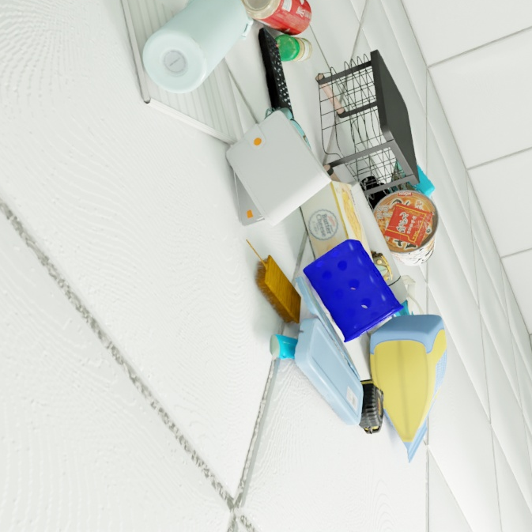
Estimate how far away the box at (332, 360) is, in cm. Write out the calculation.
Edges: (296, 282), (361, 414)
Physical size ≈ 18.7 cm
Size in pixels = √((361 - 296)² + (414 - 282)²) = 147 px
Focal length ≈ 730 px
Distance from the camera = focal length × physical size / size in pixels = 730 × 18.7 / 147 = 92.9 cm
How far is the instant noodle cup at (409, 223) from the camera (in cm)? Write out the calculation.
Edges: (407, 190), (407, 266)
Physical size ≈ 14.1 cm
Size in pixels = 266 - 190 = 76 px
Distance from the camera = focal length × physical size / size in pixels = 730 × 14.1 / 76 = 135.4 cm
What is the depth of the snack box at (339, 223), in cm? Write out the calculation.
Edges: (348, 184), (368, 253)
Physical size ≈ 10.7 cm
Size in pixels = √((368 - 348)² + (253 - 184)²) = 72 px
Distance from the camera = focal length × physical size / size in pixels = 730 × 10.7 / 72 = 108.5 cm
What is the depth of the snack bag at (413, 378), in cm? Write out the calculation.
Edges: (410, 314), (410, 460)
Physical size ≈ 23.6 cm
Size in pixels = 460 - 314 = 146 px
Distance from the camera = focal length × physical size / size in pixels = 730 × 23.6 / 146 = 118.0 cm
